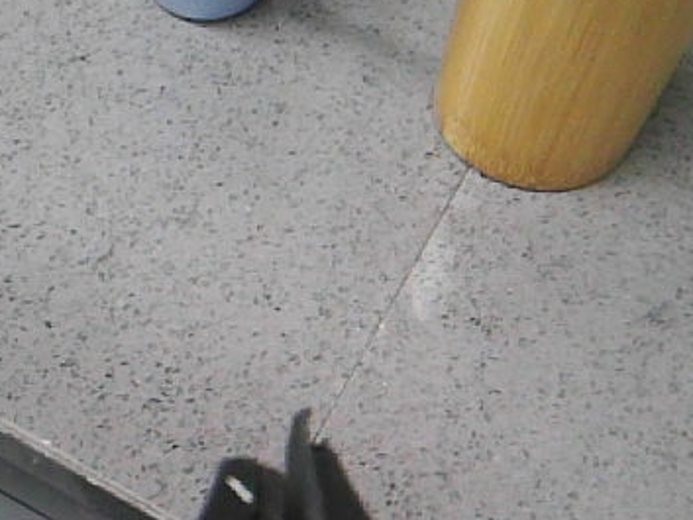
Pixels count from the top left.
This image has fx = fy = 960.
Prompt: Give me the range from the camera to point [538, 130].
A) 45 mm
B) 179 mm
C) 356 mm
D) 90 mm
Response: C

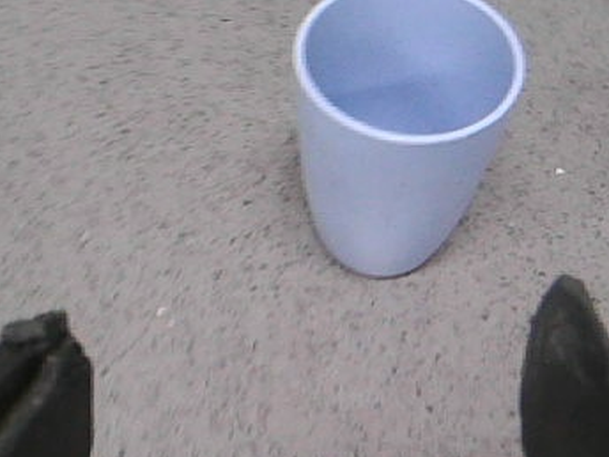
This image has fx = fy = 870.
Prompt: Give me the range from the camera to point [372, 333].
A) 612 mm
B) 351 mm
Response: B

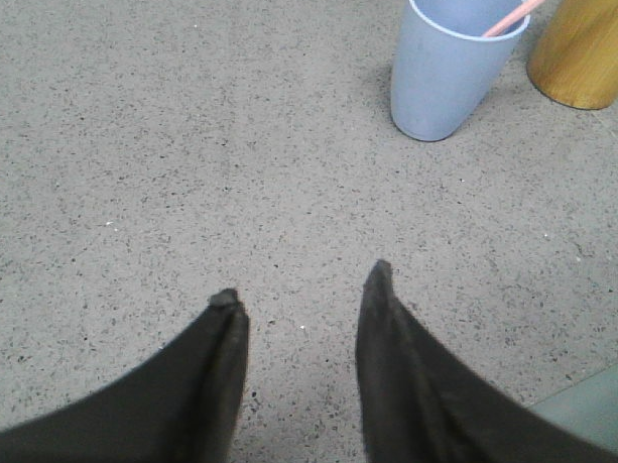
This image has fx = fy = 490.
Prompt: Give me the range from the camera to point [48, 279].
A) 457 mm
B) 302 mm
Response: B

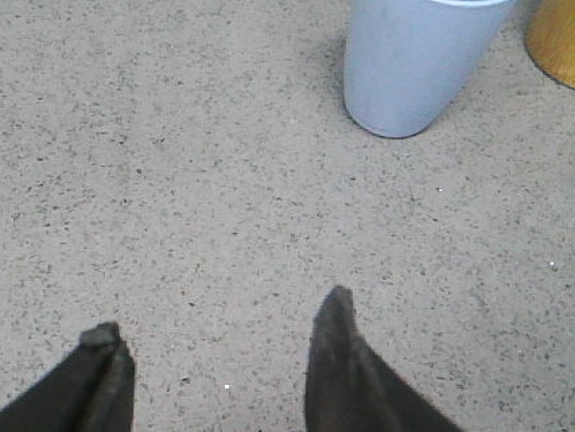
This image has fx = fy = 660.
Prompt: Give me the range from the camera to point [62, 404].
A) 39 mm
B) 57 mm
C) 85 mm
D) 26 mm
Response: C

